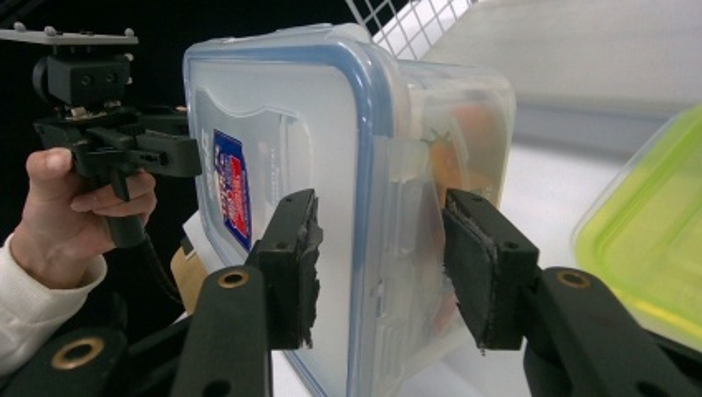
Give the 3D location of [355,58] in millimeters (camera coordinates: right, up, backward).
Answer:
(1, 33, -84)

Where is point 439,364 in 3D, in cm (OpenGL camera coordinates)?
(4.9, -9.0, -19.5)

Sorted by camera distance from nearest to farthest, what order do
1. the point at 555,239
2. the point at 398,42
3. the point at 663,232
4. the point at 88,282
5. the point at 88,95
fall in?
the point at 663,232
the point at 555,239
the point at 88,95
the point at 88,282
the point at 398,42

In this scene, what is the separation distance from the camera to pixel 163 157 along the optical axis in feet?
0.683

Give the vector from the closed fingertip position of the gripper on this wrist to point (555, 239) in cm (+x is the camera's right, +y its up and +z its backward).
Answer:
(11.0, -1.5, -9.3)

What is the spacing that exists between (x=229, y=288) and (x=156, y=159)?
17.7 cm

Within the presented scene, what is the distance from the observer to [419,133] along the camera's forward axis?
0.093m

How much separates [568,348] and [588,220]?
0.174 meters

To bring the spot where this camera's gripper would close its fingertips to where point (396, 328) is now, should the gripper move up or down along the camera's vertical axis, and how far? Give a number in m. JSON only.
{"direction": "down", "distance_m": 0.027}

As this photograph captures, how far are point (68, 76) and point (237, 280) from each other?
10.03 inches

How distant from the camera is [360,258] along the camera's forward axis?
91 millimetres

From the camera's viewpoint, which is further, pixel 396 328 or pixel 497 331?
pixel 396 328

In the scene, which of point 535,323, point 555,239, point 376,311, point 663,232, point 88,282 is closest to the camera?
point 535,323

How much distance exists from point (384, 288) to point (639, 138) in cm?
21.8

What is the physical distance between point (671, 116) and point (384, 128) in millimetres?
223

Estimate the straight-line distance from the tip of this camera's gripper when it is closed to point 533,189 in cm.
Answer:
16.7

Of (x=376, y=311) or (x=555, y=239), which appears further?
(x=555, y=239)

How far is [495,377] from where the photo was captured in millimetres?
177

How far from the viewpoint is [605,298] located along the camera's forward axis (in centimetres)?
6.3

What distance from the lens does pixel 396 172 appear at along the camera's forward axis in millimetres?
84

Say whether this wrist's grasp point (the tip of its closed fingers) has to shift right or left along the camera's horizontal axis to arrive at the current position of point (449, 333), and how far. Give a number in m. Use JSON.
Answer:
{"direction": "right", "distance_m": 0.027}

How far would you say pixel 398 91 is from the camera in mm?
81

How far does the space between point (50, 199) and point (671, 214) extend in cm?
37.9

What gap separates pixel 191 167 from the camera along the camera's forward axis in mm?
215

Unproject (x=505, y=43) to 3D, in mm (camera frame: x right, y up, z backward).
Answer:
(145, 145, -331)

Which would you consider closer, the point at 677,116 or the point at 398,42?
the point at 677,116

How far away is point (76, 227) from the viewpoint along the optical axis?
0.280 m
